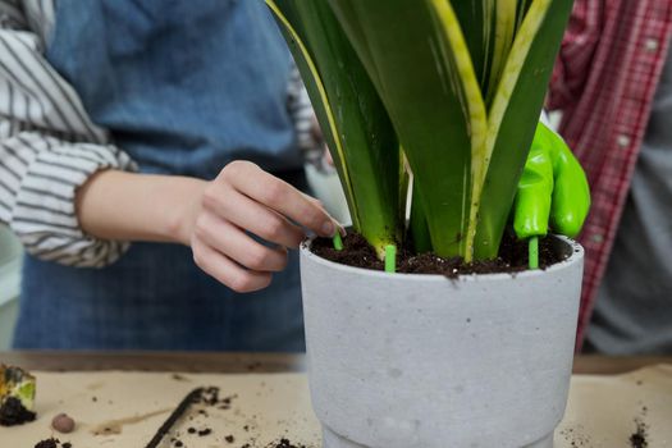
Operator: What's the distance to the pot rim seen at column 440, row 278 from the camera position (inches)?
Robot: Looks like 28 in.
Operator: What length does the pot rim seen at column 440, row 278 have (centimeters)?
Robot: It's about 18 cm long.
